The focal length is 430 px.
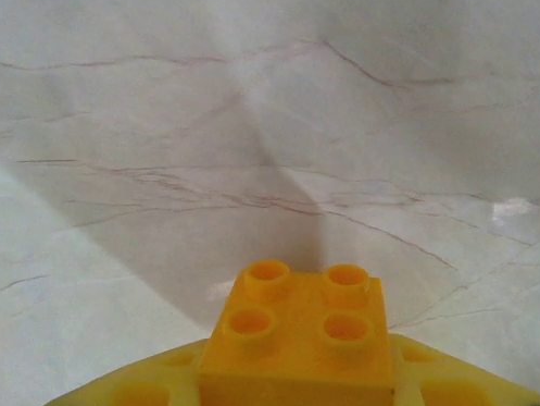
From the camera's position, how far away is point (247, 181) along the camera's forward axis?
100 millimetres

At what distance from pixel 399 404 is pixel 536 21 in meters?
0.071

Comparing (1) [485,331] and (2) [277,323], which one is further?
(1) [485,331]

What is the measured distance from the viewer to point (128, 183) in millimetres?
108

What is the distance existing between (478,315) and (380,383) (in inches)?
1.72

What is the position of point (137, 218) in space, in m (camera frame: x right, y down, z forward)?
(-0.034, 0.004, 0.111)

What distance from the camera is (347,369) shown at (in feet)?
0.226

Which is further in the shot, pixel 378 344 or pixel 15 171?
pixel 15 171

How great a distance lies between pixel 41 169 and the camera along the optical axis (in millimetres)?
112

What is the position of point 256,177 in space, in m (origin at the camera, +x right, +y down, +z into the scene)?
(-0.003, -0.006, 0.099)

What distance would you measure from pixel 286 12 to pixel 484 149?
0.160 feet

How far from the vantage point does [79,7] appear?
95mm

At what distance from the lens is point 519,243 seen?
0.295 ft

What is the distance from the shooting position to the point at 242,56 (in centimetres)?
9.0

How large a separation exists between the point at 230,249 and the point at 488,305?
63 mm

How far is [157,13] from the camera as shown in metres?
0.091

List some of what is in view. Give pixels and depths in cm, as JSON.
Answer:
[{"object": "yellow four-stud plastic brick", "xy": [304, 356], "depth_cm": 7.2}]
